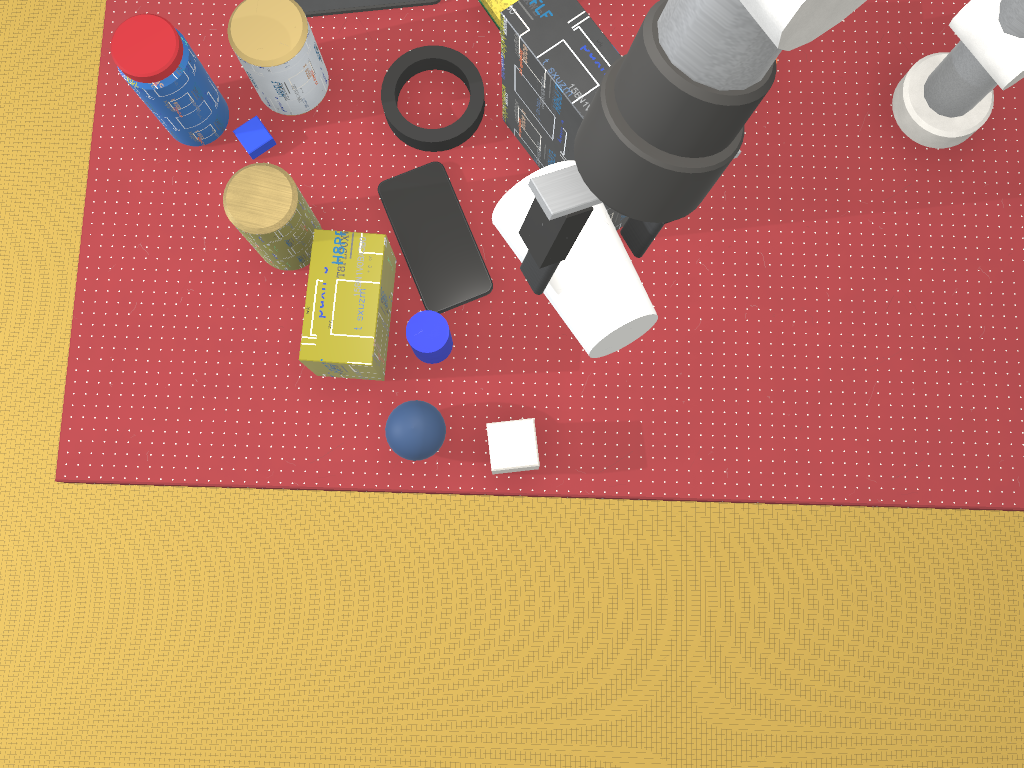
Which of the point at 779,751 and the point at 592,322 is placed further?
the point at 779,751

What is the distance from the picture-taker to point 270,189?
0.84 meters

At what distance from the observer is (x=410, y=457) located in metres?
0.89

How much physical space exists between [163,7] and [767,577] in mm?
1231

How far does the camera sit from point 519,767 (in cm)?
156.4

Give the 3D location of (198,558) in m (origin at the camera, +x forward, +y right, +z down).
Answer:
(1.619, -0.528, 0.294)

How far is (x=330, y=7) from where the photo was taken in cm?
99.4

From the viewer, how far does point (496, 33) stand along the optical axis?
39.30 inches

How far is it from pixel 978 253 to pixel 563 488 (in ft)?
1.56

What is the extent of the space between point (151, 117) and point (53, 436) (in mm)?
870

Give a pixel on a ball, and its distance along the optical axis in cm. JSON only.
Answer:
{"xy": [415, 430], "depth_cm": 87.4}

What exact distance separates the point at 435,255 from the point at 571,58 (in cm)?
25.4

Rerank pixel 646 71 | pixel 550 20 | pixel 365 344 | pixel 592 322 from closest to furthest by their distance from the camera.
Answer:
pixel 646 71 < pixel 592 322 < pixel 550 20 < pixel 365 344

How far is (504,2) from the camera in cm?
97.8

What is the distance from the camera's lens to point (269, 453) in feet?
3.04

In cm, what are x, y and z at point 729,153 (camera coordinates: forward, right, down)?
(45.4, 10.3, -10.9)

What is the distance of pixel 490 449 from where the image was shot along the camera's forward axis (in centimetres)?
88.3
